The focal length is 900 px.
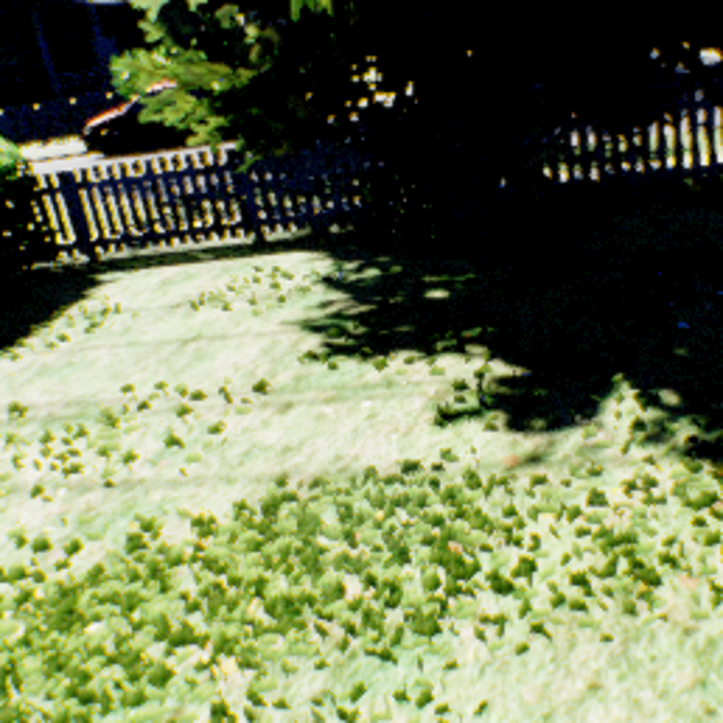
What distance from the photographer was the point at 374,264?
1022cm

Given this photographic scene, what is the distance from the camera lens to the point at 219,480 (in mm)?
6127

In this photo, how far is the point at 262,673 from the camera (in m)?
4.26

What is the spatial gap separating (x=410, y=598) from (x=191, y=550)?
1.53 m

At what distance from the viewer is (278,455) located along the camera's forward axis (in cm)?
630

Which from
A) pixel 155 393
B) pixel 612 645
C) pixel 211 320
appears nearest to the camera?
pixel 612 645

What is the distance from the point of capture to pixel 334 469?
5950 mm

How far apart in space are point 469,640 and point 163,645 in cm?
153

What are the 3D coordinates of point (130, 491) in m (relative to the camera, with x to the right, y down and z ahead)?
(-1.51, 0.85, 6.24)

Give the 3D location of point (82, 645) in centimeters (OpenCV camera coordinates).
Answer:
(-138, 141, 478)

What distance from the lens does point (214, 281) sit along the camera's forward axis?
10.8 metres

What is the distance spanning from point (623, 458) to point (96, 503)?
3.43 metres

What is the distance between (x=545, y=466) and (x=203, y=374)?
3.62 metres

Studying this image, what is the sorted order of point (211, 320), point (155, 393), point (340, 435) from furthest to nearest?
point (211, 320) → point (155, 393) → point (340, 435)

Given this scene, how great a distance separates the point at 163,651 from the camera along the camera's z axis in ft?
14.9

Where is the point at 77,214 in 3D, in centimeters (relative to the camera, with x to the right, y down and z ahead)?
(-389, -209, 1273)

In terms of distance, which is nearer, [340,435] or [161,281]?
[340,435]

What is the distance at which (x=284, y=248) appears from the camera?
1172 centimetres

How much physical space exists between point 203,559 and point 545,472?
2.04m

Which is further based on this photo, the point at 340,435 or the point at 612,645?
the point at 340,435

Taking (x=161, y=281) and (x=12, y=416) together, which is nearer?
(x=12, y=416)

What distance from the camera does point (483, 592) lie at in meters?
4.49

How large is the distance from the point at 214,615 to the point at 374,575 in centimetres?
83
